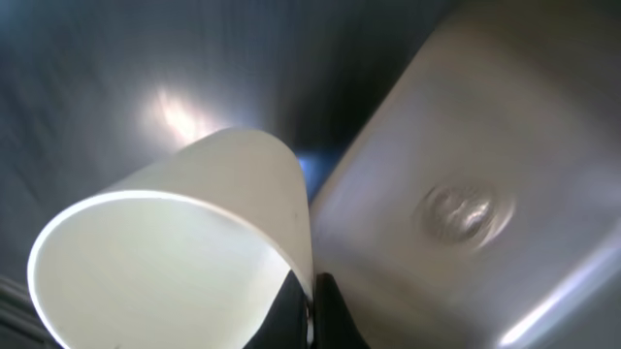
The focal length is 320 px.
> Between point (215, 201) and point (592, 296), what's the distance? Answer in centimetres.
Roughly 33.1 cm.
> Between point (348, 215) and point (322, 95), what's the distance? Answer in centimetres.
Roughly 9.4 cm.
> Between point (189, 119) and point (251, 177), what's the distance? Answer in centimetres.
Roughly 16.5 cm.
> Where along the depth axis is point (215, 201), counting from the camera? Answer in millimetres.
It's roughly 68 mm from the lens.
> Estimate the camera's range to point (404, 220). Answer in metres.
Roughly 0.248 m.
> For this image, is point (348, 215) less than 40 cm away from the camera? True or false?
true
